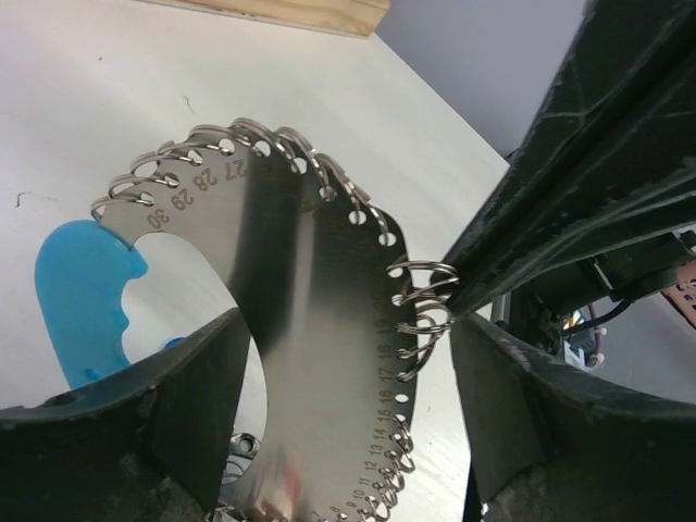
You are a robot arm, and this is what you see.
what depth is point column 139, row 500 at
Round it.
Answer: 3 inches
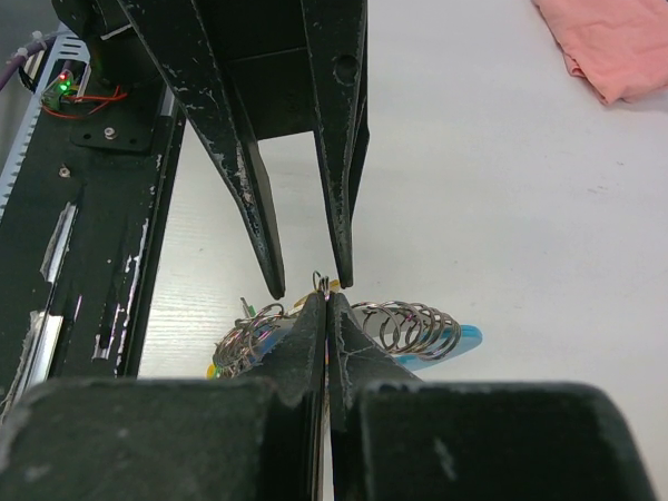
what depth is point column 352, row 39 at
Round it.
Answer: 5 inches
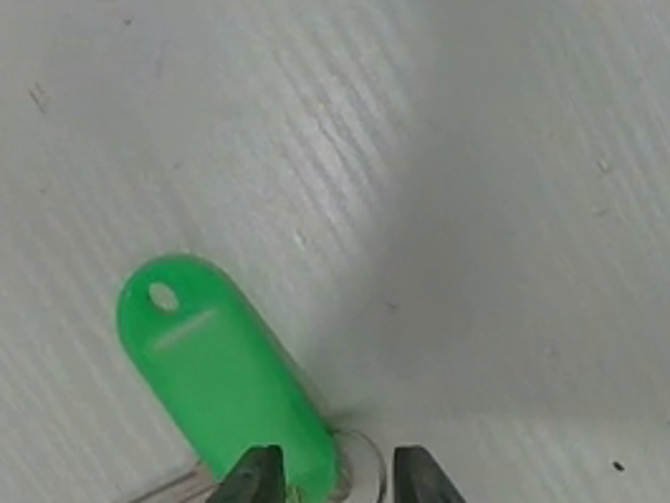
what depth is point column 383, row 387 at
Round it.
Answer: 6 inches
